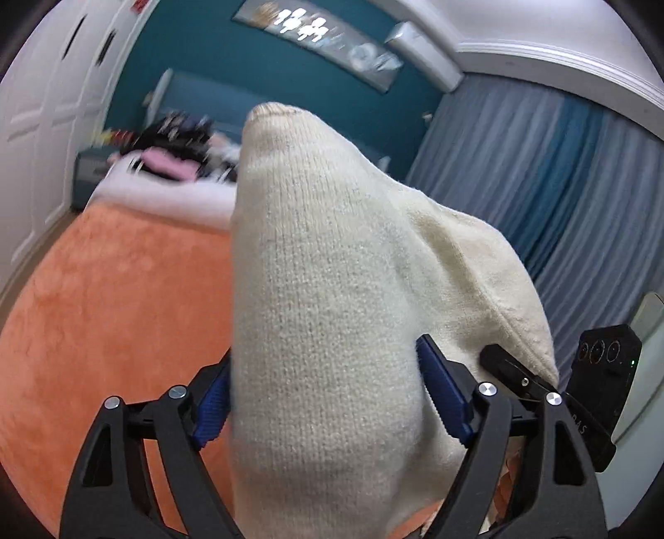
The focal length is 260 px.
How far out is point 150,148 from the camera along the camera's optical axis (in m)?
0.814

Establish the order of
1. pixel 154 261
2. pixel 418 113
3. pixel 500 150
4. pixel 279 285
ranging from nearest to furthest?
pixel 279 285 < pixel 154 261 < pixel 500 150 < pixel 418 113

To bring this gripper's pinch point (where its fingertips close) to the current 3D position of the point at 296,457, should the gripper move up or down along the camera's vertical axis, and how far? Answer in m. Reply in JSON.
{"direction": "down", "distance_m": 0.025}

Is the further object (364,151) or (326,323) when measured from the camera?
(364,151)

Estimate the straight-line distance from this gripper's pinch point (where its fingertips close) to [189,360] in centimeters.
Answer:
43.9

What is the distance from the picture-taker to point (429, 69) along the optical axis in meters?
1.640

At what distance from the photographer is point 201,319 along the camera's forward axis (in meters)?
0.542

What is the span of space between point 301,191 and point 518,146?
200.9cm

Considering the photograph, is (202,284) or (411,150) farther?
(411,150)

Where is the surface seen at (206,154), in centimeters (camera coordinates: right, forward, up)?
(-60.0, 102.8, 55.2)

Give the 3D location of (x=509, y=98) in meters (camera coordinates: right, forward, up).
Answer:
(1.409, 1.305, 1.358)

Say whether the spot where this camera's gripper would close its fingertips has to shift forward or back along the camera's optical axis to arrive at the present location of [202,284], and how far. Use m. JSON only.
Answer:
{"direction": "forward", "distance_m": 0.513}

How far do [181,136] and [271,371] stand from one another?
1276mm

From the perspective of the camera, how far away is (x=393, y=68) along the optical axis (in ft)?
5.424

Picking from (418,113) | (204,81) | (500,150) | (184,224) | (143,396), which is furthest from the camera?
(418,113)

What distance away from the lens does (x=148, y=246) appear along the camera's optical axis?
2.084ft

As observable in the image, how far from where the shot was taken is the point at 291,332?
0.084 meters

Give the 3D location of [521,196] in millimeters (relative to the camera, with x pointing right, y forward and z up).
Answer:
(1287, 1327, 495)

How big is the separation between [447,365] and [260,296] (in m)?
0.077

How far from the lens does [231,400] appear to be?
0.084 meters

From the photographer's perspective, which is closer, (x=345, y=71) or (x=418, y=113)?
(x=345, y=71)

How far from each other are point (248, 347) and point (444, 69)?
265.0cm

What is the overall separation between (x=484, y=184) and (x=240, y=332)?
204.0 centimetres

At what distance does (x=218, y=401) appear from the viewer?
0.251ft

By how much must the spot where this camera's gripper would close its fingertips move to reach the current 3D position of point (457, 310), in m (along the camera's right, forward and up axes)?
(0.087, 0.030, 0.006)

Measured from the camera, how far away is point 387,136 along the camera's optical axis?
2.036 m

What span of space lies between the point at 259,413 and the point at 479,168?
2125 mm
